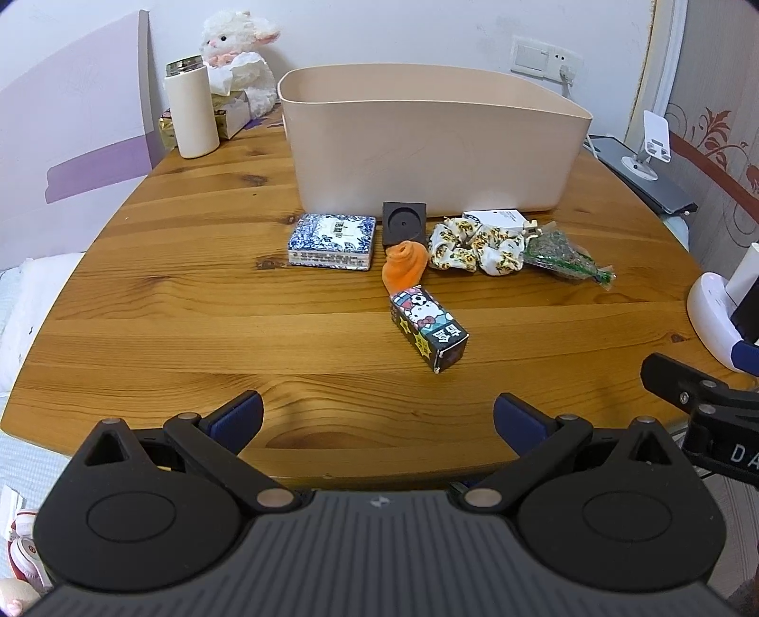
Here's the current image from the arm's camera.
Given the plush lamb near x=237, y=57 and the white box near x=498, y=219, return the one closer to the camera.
Closer: the white box
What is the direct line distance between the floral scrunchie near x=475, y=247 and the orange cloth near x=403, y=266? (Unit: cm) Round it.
The distance is about 7 centimeters.
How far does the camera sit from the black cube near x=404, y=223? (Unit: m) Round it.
Maybe 0.26 meters.
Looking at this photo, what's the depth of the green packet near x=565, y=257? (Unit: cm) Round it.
About 25 centimeters from the camera.
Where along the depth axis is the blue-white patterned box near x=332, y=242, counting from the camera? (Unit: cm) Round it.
25 centimeters.
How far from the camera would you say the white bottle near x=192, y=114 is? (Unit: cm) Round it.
It's about 38 centimeters away.
